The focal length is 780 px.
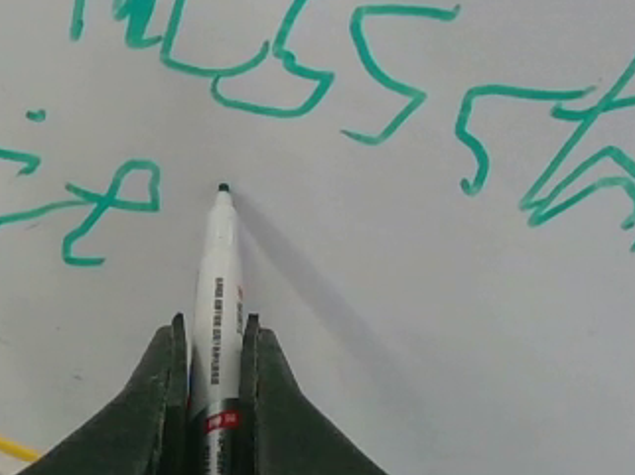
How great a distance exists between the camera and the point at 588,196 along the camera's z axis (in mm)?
190

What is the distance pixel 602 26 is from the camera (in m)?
0.169

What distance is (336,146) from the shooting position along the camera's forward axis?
18.9 centimetres

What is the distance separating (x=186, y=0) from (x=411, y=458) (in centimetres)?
15.1

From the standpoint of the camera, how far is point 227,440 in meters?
0.108

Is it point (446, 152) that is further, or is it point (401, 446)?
point (401, 446)

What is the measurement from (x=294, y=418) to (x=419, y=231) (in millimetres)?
106

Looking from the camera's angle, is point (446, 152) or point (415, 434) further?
point (415, 434)

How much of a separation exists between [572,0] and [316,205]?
0.075 meters

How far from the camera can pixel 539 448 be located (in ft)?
0.768

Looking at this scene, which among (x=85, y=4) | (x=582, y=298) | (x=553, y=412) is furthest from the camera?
(x=553, y=412)

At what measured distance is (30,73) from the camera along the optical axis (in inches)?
7.35

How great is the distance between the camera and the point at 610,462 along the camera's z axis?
0.235 meters

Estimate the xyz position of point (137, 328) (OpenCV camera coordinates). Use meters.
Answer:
(-0.054, 0.027, 0.226)

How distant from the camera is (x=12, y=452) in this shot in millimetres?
264

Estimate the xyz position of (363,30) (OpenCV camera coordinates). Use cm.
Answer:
(1.0, -4.6, 17.4)

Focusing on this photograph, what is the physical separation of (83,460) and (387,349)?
0.143 meters

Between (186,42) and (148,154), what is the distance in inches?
1.26

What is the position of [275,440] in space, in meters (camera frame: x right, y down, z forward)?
(-0.005, 0.024, 0.091)

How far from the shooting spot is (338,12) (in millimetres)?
172

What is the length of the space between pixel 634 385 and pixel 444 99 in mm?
101

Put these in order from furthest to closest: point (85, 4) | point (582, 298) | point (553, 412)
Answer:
point (553, 412), point (582, 298), point (85, 4)
